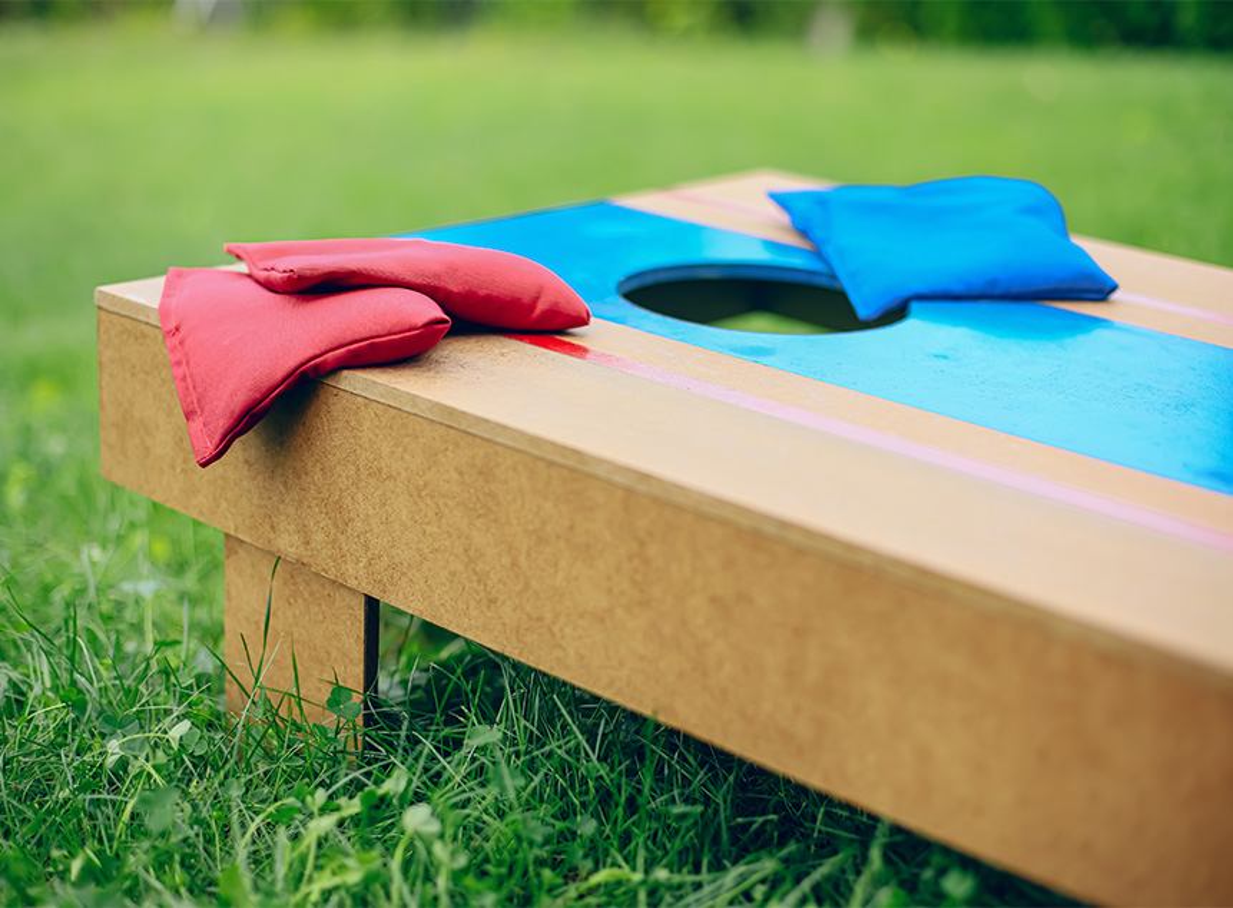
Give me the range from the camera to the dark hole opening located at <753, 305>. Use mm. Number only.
1104
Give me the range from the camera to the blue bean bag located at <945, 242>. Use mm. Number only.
908
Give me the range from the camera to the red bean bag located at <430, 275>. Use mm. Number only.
761
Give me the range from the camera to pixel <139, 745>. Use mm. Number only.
793
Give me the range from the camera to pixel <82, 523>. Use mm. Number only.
1041
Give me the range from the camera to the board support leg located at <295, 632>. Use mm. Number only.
810
